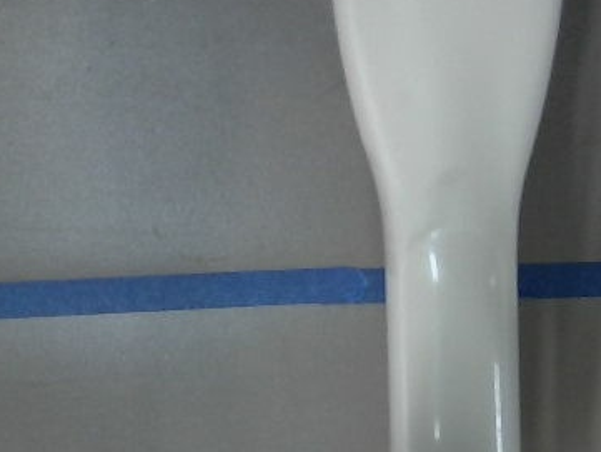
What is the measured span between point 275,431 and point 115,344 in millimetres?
48

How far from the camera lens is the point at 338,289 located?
19.8 centimetres

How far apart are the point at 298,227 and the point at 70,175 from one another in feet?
0.18

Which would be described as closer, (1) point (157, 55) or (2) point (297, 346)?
(1) point (157, 55)

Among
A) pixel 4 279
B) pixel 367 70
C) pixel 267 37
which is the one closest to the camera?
pixel 367 70

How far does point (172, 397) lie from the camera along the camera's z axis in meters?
0.21

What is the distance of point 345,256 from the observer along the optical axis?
195 millimetres

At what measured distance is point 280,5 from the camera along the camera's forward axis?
0.18m

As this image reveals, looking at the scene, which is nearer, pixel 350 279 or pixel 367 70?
pixel 367 70

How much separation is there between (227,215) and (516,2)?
9.0 cm

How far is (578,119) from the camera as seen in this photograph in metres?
0.18

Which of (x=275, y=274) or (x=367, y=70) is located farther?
(x=275, y=274)

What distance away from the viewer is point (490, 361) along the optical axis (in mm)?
135

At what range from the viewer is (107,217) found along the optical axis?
7.70 inches

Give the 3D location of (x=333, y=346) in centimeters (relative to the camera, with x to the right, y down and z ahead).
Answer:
(0.9, 3.2, 20.3)

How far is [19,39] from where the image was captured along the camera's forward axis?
7.23 inches

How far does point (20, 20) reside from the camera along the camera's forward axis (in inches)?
7.18

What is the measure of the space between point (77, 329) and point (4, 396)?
2.9cm

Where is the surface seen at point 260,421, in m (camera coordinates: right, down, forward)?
(-0.011, 0.053, 0.211)

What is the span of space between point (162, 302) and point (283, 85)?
63 millimetres

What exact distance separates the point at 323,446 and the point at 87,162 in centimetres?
9.7

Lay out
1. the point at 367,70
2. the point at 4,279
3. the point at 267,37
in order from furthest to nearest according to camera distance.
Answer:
1. the point at 4,279
2. the point at 267,37
3. the point at 367,70

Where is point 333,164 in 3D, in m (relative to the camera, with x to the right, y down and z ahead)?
(0.008, -0.015, 0.188)
